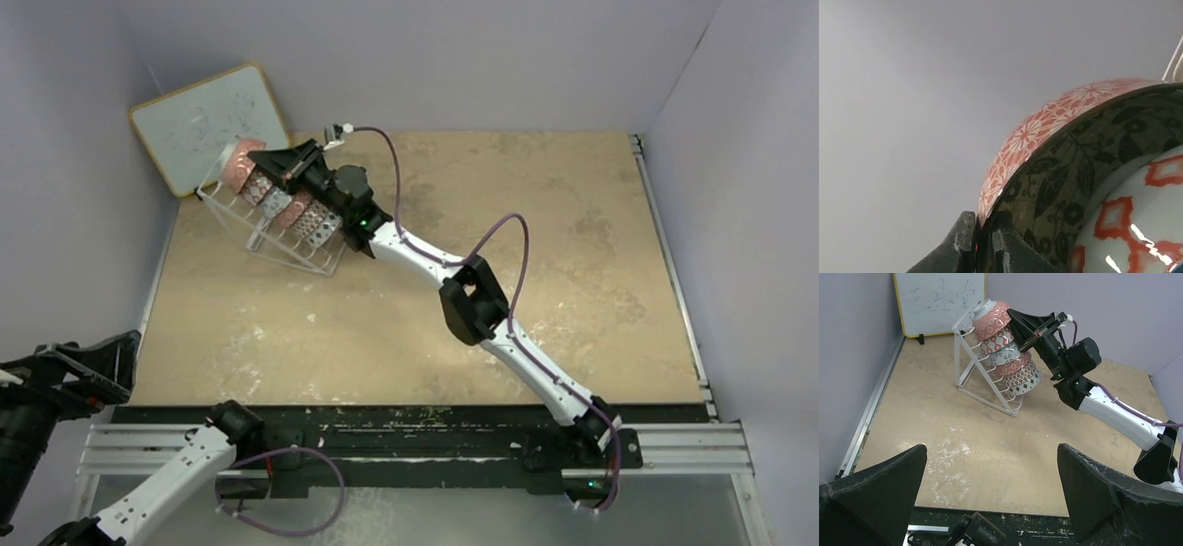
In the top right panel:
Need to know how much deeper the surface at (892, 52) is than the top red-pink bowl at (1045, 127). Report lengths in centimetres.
34.1

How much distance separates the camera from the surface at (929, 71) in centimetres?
46.4

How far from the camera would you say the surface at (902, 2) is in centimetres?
46.0

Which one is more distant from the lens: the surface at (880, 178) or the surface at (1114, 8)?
surface at (880, 178)

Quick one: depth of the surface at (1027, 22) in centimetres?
43.6

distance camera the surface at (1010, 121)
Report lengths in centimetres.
45.2

